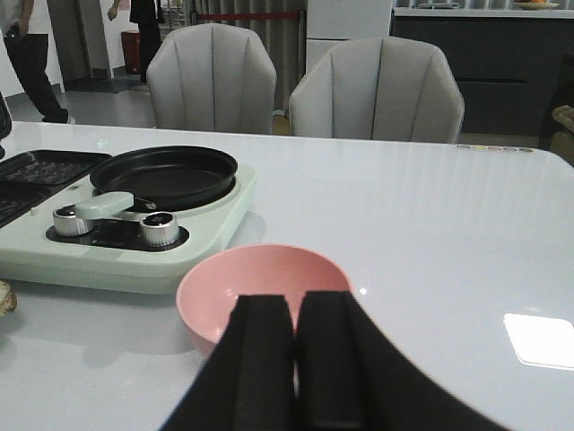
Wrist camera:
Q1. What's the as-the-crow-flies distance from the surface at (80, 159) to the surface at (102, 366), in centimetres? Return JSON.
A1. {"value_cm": 35.2}

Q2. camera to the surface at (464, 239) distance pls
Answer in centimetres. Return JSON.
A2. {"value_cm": 52.5}

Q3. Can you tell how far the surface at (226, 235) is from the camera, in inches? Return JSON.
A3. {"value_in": 17.2}

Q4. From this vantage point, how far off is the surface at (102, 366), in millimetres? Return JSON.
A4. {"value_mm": 343}

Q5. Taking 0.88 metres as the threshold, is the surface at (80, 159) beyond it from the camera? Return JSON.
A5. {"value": false}

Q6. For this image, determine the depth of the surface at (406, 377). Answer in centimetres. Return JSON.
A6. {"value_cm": 7.6}

